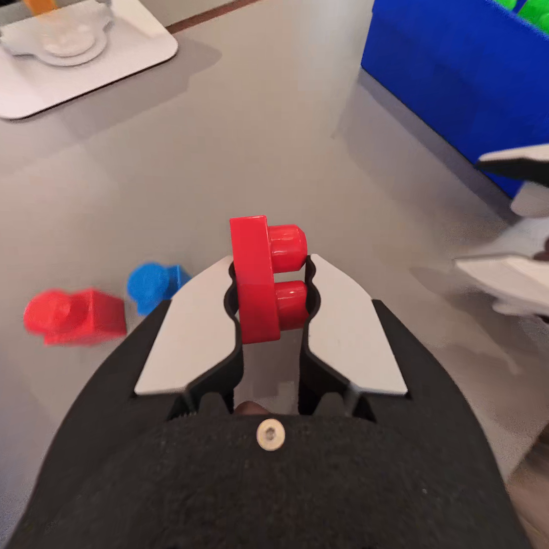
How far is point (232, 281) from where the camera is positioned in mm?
103

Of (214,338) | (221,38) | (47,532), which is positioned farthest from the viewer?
(221,38)

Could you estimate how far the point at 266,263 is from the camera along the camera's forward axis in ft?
0.375

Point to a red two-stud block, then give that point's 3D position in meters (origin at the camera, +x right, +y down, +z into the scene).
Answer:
[257, 279], at (-0.008, 0.002, 0.113)

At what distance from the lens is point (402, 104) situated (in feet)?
0.939

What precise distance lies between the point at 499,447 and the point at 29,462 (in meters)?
0.342

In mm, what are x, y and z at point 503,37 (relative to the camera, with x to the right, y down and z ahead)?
(183, -190, 184)

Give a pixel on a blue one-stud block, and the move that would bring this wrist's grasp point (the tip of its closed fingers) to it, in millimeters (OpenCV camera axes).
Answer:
(154,285), offset (-76, 16, 4)

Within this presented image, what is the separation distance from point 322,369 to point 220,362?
0.098ft

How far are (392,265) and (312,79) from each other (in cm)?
26.1

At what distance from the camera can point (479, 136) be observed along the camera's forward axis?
0.779 feet

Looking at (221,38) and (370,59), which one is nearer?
(370,59)

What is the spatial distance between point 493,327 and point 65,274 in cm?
38.0

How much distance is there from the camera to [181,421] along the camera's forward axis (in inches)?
2.01

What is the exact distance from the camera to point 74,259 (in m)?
0.209

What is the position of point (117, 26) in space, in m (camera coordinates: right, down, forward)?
(-0.210, -0.332, 0.308)

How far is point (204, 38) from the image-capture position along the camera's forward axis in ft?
1.026

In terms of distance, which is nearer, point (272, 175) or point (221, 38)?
point (272, 175)

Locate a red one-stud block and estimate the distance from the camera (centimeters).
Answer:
[74,316], 14.7 centimeters

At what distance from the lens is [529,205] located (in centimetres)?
15.7

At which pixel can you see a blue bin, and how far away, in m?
(451,77), 0.228 m
